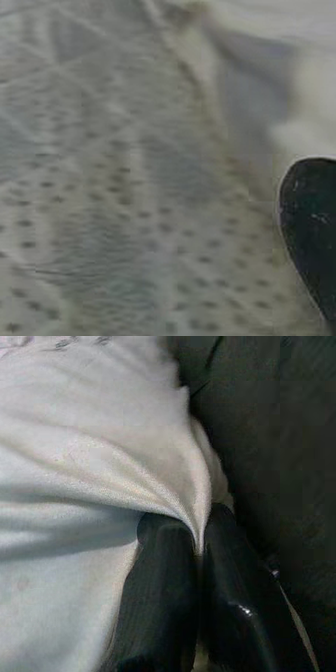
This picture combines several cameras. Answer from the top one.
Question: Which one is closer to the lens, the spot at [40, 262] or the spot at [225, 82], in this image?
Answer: spot at [40, 262]

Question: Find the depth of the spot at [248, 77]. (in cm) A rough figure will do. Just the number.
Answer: 48

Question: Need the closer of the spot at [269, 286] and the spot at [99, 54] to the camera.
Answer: spot at [269, 286]

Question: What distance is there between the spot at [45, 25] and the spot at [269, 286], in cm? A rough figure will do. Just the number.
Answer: 35

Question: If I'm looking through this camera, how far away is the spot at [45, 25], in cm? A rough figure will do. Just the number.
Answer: 60

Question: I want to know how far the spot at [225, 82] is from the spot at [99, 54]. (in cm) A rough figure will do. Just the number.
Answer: 14

